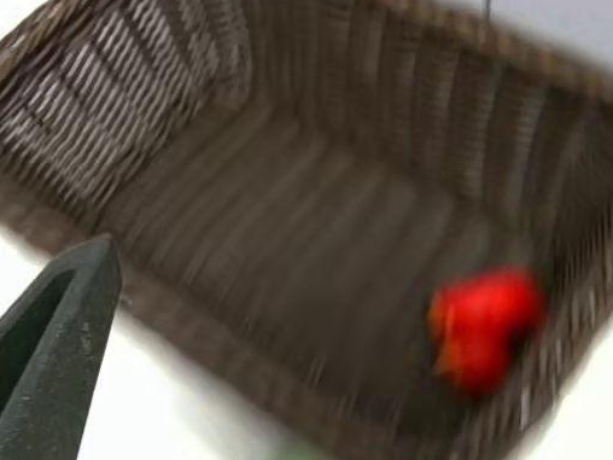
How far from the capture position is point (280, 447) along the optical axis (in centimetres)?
35.6

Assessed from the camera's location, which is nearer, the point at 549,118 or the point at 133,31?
the point at 549,118

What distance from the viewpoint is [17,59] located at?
14.98 inches

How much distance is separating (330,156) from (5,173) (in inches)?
6.67

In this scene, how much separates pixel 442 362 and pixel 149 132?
0.697ft

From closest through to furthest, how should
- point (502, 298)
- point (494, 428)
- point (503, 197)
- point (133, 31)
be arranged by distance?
point (494, 428) → point (502, 298) → point (503, 197) → point (133, 31)

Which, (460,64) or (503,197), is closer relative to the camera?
(460,64)

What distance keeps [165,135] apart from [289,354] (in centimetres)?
15.9

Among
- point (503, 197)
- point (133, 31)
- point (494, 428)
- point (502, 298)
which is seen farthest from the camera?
point (133, 31)

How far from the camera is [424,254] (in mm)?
398

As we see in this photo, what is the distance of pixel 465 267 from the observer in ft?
1.28

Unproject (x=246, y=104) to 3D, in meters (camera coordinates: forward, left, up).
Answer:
(0.471, 0.035, 0.073)

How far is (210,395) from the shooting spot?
37.5 centimetres

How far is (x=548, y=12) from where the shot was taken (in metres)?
0.33

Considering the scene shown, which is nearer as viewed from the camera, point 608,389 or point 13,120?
point 608,389

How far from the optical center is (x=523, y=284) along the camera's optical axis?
13.64 inches

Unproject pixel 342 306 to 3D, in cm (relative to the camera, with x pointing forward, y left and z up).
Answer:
(38.6, -1.8, -3.8)

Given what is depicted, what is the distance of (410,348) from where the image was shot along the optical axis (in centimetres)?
36.8

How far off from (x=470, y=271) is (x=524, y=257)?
28 mm

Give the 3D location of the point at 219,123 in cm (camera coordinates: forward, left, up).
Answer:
(46.5, 5.0, 6.1)

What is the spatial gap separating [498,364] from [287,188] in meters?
0.16

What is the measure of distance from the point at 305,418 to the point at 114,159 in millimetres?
230

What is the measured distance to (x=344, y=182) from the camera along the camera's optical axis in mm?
431
